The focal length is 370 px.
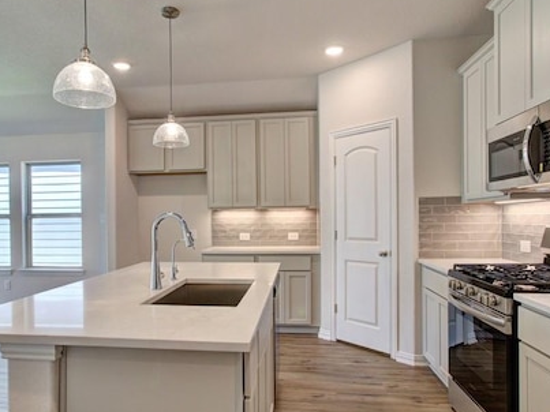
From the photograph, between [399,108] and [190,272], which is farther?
[399,108]

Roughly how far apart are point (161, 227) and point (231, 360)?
3.89 m

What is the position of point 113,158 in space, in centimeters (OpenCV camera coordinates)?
(-188, -54, 415)

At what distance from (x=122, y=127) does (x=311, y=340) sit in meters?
3.26

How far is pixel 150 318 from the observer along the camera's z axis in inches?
52.3

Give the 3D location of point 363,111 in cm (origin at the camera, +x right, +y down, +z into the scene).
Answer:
(81, -89, 365)

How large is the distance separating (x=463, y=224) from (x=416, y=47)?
1.55 meters

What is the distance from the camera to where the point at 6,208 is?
16.6 ft

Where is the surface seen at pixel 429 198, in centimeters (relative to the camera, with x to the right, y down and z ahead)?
(130, -5, 333)

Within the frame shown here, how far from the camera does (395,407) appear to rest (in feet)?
8.20

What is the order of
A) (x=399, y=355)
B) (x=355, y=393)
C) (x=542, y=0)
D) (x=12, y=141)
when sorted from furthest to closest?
1. (x=12, y=141)
2. (x=399, y=355)
3. (x=355, y=393)
4. (x=542, y=0)

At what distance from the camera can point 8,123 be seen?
4.75 m

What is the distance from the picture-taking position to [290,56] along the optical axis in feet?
11.7

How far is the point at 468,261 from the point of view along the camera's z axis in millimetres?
3084

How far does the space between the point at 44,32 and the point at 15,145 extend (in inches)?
113

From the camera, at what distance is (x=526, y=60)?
219cm

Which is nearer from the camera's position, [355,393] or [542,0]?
[542,0]

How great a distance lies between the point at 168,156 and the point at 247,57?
1559 mm

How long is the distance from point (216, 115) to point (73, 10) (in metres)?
2.08

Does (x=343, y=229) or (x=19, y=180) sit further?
(x=19, y=180)

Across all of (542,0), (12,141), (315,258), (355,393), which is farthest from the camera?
(12,141)

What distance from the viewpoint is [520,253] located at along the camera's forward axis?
2.94 metres

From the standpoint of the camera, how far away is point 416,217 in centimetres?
329
